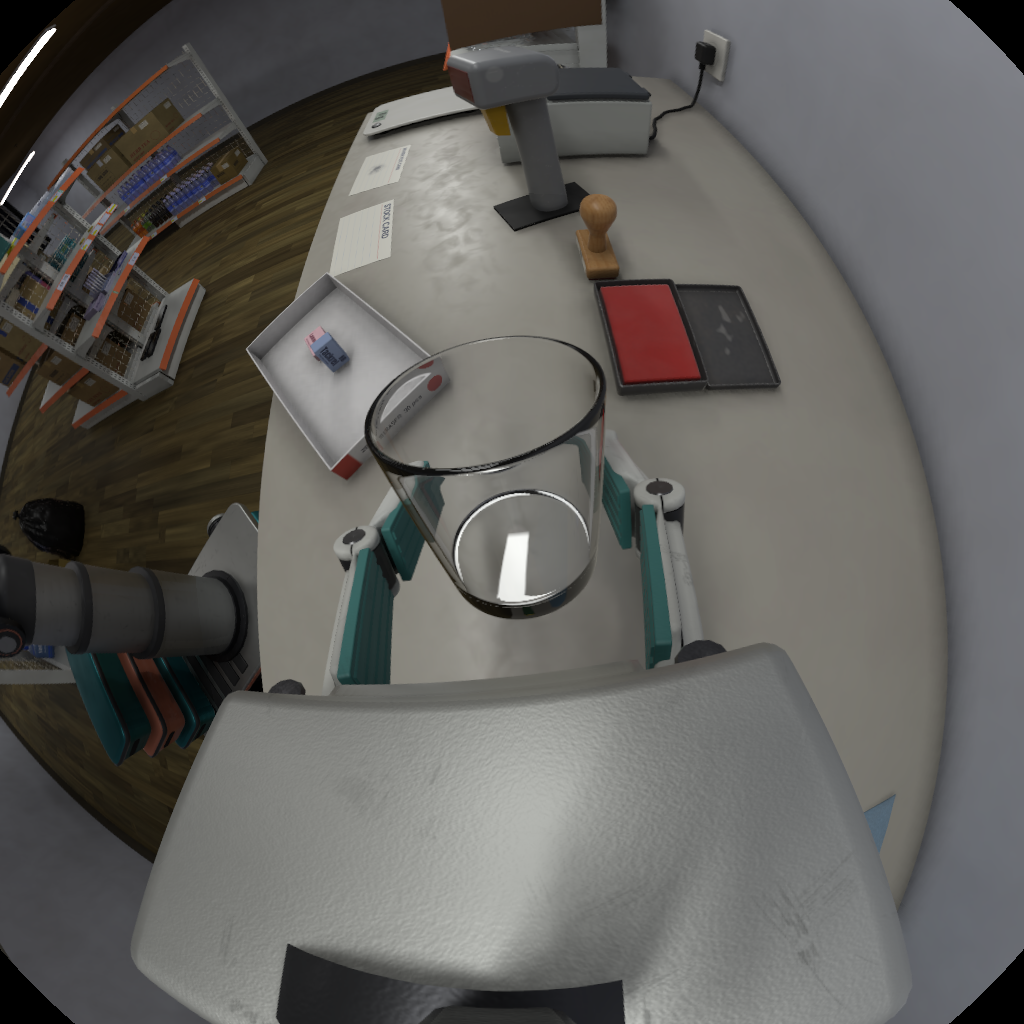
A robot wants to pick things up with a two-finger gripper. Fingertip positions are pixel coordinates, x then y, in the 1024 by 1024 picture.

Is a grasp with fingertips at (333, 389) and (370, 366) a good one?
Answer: No

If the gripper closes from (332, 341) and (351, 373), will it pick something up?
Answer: Yes

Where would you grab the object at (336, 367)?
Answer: [[312, 384], [362, 337]]

